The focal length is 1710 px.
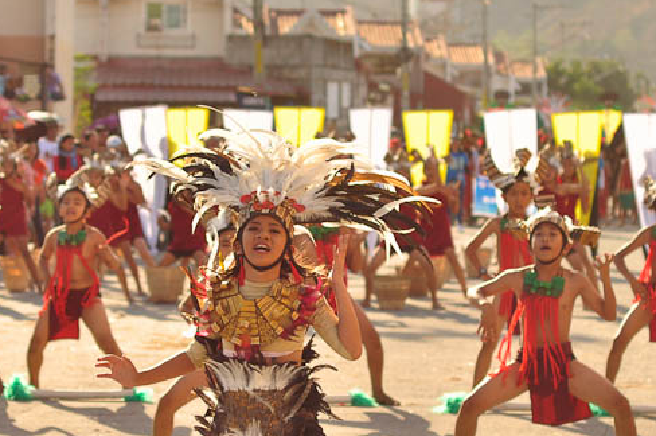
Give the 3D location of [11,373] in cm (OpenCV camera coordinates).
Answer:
(-242, 119, 1298)

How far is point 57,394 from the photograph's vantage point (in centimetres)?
1154

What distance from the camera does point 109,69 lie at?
53542 mm

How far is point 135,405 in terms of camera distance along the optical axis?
11.5 meters

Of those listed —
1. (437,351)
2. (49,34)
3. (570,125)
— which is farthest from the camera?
(49,34)

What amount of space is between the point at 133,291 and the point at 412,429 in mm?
10080

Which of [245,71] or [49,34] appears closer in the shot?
[49,34]

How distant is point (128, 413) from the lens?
440 inches

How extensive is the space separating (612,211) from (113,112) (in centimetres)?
1942

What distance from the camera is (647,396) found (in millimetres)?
12328

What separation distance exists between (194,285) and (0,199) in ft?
44.0

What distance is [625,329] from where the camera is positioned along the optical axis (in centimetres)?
1149

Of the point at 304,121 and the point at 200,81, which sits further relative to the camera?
the point at 200,81

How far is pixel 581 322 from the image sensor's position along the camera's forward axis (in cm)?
1769

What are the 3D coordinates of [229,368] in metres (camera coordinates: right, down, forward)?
(-0.36, 0.55, 6.26)

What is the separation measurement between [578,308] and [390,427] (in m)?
8.97

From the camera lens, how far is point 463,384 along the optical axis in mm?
12869

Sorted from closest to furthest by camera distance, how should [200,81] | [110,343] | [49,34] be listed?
1. [110,343]
2. [49,34]
3. [200,81]

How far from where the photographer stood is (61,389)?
12024 mm

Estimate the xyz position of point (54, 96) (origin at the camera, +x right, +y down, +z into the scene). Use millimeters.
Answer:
(-6294, -2801, 39146)

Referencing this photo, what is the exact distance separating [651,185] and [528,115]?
14.1m

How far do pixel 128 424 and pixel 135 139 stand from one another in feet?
42.9

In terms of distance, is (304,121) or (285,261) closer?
(285,261)
